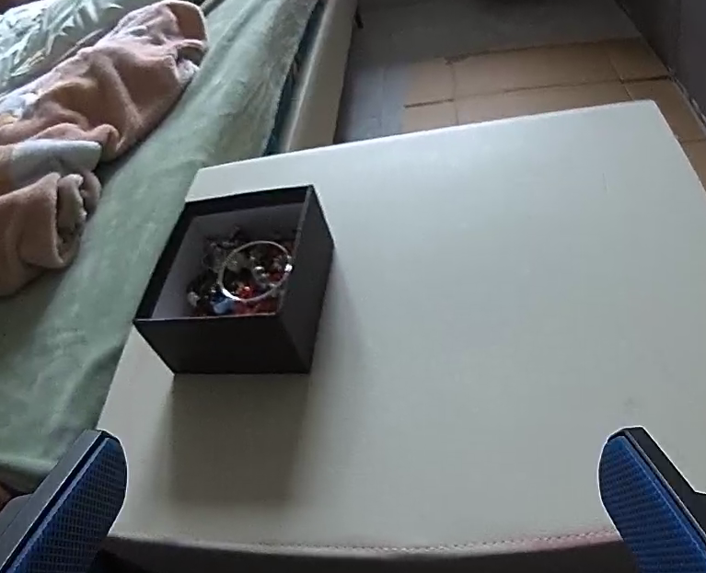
The white table near (537, 303) lies at a distance from the black open box near (249, 285) of about 18.8 cm.
The surface at (494, 329) lies at a distance from the surface at (338, 242) of about 14.5 cm.
The surface at (538, 255) lies at a distance from the surface at (646, 385) of about 12.0 cm.
